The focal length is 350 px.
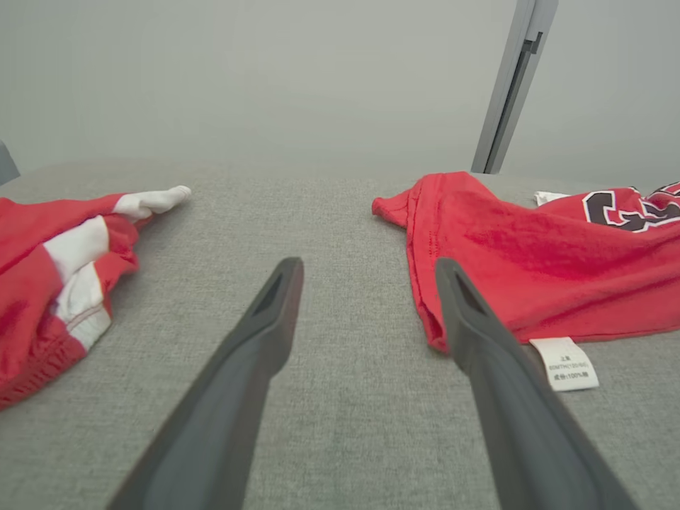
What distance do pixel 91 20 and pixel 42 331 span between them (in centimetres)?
64.4

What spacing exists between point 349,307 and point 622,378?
0.159 metres

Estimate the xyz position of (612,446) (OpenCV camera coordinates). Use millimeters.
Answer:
(128, 92, 149)

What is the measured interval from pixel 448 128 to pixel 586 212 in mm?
445

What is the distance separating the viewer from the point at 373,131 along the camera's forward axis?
25.71 inches

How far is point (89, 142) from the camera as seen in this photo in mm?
712

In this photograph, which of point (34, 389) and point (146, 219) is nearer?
point (34, 389)

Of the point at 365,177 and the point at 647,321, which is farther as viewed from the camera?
the point at 365,177

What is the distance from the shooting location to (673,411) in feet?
0.522

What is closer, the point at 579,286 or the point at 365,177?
the point at 579,286

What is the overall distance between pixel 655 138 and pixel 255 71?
2.561 ft

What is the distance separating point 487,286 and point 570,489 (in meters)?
0.182

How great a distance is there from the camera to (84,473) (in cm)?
14.7

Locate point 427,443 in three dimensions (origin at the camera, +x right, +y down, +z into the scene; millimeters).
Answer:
(39, 85, 153)

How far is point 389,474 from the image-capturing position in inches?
5.68

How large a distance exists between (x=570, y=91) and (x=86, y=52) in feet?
2.805

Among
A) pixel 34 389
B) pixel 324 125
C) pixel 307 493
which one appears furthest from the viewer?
pixel 324 125

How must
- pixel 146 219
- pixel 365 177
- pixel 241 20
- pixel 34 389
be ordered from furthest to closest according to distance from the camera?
pixel 241 20, pixel 365 177, pixel 146 219, pixel 34 389

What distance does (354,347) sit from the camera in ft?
0.626

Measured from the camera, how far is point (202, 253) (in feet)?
0.825

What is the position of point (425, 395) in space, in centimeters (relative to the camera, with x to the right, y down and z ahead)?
(4.2, 7.0, 17.0)

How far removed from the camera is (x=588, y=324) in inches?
7.59

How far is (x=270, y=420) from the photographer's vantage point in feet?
0.531
